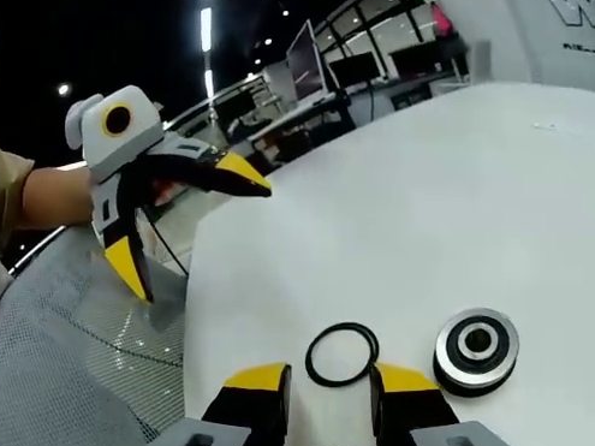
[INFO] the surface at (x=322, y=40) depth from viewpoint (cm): 333.9
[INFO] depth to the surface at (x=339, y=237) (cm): 24.1
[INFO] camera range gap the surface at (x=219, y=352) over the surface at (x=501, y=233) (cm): 3.7
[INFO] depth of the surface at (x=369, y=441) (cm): 8.3
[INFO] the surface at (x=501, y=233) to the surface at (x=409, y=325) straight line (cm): 10.3
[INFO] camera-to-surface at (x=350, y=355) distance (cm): 13.2
